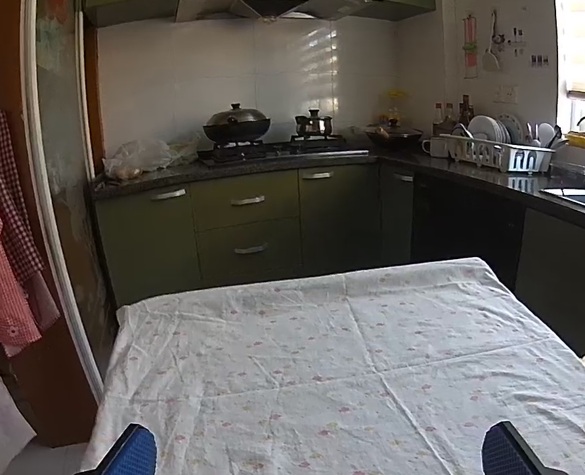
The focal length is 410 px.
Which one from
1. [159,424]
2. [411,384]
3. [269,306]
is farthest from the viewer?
[269,306]

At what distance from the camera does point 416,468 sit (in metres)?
0.292

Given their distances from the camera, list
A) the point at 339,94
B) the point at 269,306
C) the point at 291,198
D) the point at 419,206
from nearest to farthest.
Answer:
the point at 269,306
the point at 419,206
the point at 291,198
the point at 339,94

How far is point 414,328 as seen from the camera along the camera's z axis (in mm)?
516

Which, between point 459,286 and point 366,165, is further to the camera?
point 366,165

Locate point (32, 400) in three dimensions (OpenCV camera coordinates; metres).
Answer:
(-0.888, 0.493, 1.070)

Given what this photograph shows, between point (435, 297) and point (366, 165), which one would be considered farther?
point (366, 165)

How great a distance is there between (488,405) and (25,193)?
3.722ft

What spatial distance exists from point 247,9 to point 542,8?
4.484 feet

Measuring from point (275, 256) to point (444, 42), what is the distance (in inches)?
57.00

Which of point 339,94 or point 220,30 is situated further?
point 339,94

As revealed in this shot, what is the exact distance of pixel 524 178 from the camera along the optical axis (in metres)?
1.291

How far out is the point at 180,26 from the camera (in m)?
1.883

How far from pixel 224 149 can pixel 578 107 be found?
1614 millimetres

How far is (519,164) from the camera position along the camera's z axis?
1381 mm

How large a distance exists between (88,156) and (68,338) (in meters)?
0.910

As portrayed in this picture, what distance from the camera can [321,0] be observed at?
175.3cm

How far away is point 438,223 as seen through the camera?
1482mm

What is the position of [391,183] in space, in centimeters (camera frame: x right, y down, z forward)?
(43.7, -25.2, 176.7)

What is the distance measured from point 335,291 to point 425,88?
6.121 feet

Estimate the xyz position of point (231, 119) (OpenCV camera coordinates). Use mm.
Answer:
(-273, -536, 1754)

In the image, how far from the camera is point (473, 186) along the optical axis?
1.261 metres

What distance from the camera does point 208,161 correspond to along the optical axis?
185.8 cm
